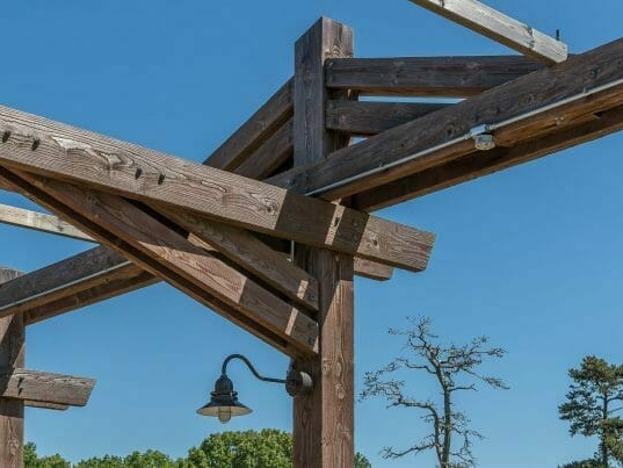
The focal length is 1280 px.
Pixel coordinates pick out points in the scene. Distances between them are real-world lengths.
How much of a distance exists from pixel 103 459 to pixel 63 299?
27.3 meters

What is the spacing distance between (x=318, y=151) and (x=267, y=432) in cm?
2893

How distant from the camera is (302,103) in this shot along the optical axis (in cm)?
525

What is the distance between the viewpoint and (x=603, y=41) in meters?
4.07

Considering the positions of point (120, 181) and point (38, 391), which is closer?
point (120, 181)

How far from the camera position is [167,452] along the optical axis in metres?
33.9

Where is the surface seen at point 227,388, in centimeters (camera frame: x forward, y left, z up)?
(512, 33, -61)

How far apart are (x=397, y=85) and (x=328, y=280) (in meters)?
0.81

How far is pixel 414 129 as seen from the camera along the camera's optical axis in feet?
15.1

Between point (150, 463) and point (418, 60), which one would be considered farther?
point (150, 463)

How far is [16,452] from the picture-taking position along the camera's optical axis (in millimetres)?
7487

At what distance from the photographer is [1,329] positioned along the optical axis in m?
7.53

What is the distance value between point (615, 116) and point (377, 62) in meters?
1.10

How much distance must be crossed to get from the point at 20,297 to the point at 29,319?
0.73 meters

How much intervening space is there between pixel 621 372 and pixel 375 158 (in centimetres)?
1392

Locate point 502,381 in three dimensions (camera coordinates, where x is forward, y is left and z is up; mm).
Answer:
(13347, -1994, -1535)

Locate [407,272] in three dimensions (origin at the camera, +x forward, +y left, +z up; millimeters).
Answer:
(5398, -405, -161)

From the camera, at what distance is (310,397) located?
4.88 m

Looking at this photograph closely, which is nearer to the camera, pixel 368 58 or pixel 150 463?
pixel 368 58

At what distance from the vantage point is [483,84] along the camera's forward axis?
455 cm

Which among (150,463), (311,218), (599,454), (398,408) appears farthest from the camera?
(150,463)

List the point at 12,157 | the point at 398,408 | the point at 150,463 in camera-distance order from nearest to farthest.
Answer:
the point at 12,157 < the point at 398,408 < the point at 150,463

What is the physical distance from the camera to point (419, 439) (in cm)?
1347
